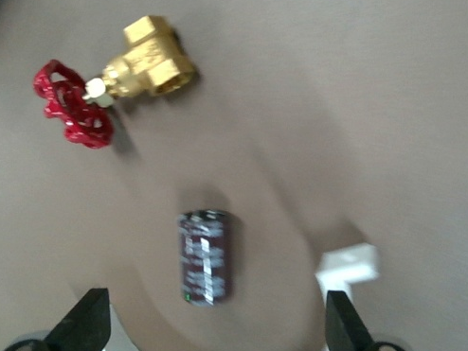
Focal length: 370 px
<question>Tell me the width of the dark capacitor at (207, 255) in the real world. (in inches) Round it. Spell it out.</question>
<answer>One inch</answer>
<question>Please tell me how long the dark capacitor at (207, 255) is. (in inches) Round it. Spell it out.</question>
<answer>Two inches</answer>
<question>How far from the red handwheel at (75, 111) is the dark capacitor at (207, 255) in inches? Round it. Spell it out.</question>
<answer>Four inches</answer>
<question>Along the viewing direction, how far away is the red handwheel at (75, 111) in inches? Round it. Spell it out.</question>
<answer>Seven inches</answer>
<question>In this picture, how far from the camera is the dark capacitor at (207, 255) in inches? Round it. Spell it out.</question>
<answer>Eight inches</answer>
